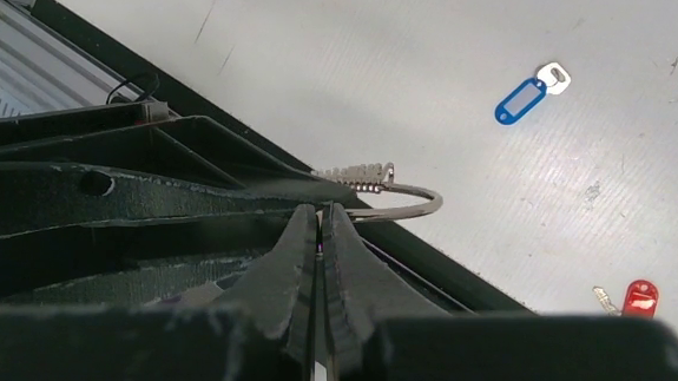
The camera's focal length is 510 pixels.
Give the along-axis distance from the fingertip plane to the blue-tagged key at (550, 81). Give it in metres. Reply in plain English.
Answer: Looking down the gripper's axis, the fingertips are behind the blue-tagged key at (550, 81) by 0.233 metres.
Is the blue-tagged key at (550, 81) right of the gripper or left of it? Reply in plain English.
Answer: The side of the gripper that the blue-tagged key at (550, 81) is on is the right.
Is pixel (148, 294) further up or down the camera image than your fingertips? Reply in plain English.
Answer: In the camera image, pixel (148, 294) appears further down.
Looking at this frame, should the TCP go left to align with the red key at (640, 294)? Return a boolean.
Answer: false
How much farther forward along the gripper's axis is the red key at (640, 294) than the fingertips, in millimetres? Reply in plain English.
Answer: In the pointing direction, the distance still to close between the jaws and the red key at (640, 294) is 93 millimetres.
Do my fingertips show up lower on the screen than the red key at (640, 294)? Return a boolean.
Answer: False.
